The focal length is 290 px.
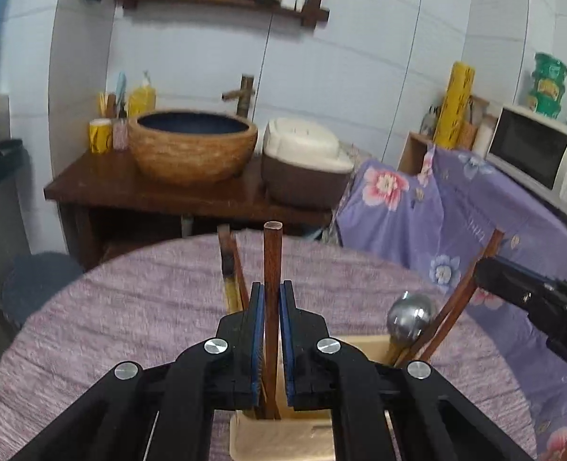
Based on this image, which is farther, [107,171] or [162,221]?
[162,221]

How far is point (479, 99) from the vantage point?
87.1 centimetres

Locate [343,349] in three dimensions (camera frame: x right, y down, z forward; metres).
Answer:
(0.017, 0.034, 0.077)

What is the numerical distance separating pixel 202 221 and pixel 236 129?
0.326m

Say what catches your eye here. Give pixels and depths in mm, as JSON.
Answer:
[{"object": "cream plastic holder", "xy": [281, 443], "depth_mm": 182}, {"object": "shiny metal ladle", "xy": [411, 315], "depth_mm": 218}, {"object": "brown wooden chopstick", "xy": [272, 263], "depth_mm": 119}, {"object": "round purple table", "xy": [120, 325], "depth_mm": 333}]

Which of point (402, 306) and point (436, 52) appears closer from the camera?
point (402, 306)

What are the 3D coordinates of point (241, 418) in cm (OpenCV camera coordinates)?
(-2.4, 11.4, 14.8)

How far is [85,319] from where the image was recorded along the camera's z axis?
0.319m

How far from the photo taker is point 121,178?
0.694m

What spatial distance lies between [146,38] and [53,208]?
671 millimetres

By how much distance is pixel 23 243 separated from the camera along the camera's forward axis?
0.676 metres

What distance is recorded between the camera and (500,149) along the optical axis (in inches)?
30.74

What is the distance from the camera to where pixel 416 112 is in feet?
3.673

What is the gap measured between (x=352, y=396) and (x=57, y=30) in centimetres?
88.5

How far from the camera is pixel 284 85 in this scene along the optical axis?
0.989 metres

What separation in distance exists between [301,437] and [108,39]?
119.0 centimetres

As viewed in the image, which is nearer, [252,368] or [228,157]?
[252,368]

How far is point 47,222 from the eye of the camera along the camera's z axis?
0.683 m
